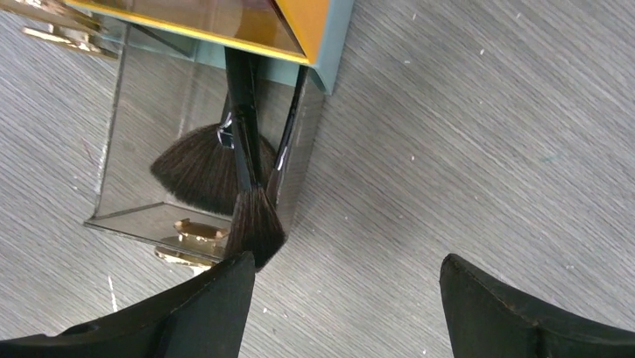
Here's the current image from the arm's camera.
Query: you're the gripper. is the brush @ x=257, y=236 less than 2.4 inches from your fingertips? Answer in JSON.
Result: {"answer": true}
Query: With 5 inches more along my pointing direction, would I still be short of the gold handle @ x=63, y=37? Answer in JSON.
Result: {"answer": false}
Query: Give me the side offset to the gold handle @ x=63, y=37, measured from the fingertips. (Unit: inches) Roughly is fine. Answer in JSON. Count right as positive.
Result: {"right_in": -5}
